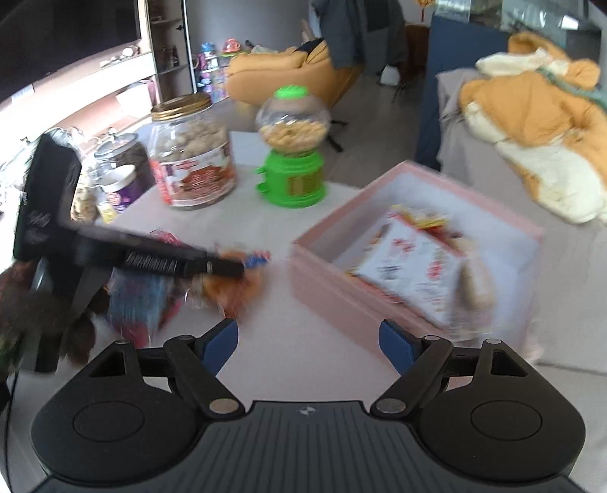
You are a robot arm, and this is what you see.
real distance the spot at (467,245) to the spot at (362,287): 17cm
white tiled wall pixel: white tiled wall not visible
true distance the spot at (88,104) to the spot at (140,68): 50cm
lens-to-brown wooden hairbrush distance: not visible
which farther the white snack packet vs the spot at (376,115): the spot at (376,115)
